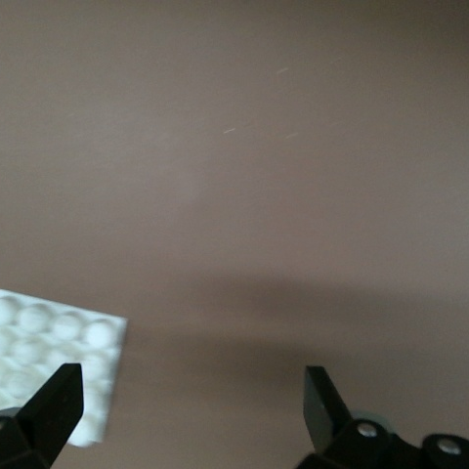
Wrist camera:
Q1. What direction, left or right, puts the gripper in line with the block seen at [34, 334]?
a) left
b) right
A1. a) left

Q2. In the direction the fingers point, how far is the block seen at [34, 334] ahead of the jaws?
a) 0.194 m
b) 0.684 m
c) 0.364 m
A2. a) 0.194 m

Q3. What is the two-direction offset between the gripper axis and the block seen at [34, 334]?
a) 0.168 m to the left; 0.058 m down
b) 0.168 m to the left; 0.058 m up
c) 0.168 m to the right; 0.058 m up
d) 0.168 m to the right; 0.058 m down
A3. a) 0.168 m to the left; 0.058 m down

